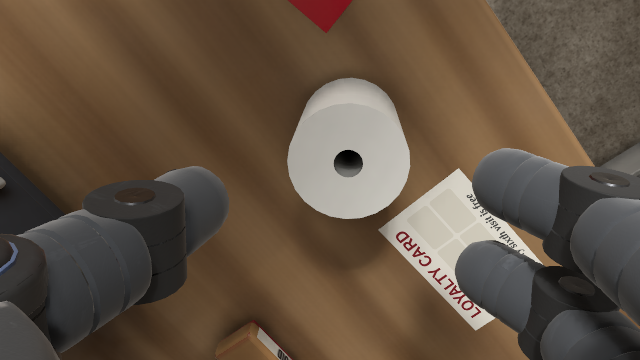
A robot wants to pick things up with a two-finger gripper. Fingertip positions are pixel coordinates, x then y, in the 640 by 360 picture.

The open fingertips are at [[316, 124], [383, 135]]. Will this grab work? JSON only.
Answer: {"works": false, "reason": "too_narrow"}

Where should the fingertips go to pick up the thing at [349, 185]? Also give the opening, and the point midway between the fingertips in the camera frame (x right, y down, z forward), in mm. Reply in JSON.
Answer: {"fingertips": [[271, 138], [425, 144]], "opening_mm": 71, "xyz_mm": [13, -18, 229]}

